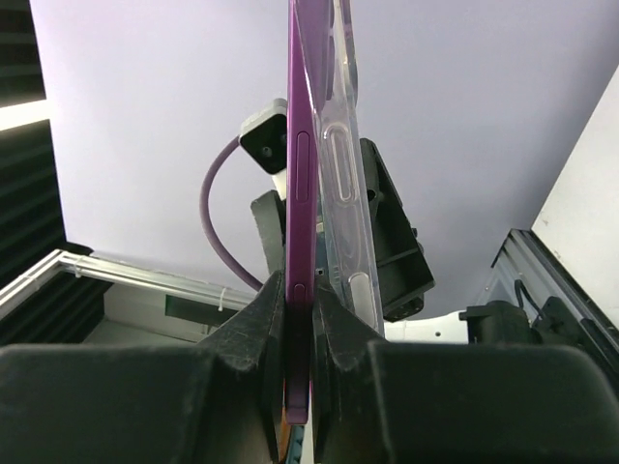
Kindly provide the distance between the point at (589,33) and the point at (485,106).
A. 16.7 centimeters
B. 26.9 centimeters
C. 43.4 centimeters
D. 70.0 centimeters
A.

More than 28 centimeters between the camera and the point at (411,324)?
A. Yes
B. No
A.

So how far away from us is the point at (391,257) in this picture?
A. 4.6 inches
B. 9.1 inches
B.

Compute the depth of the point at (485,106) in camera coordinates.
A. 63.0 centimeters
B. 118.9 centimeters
A.

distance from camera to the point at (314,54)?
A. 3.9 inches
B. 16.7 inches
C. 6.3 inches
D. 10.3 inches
A.

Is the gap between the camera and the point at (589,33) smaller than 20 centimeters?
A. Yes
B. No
B.

